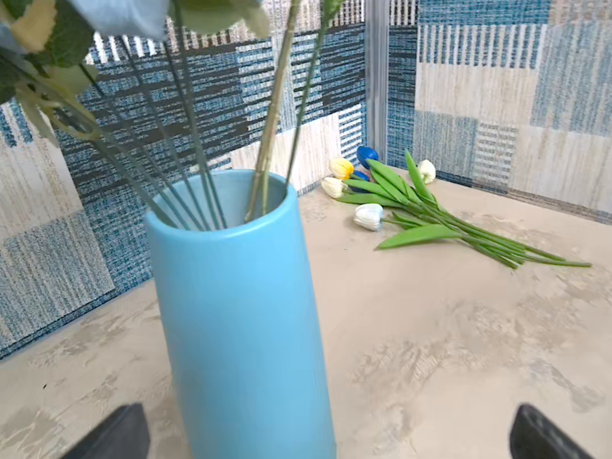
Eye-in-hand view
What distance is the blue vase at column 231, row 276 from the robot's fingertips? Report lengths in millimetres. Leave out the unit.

84

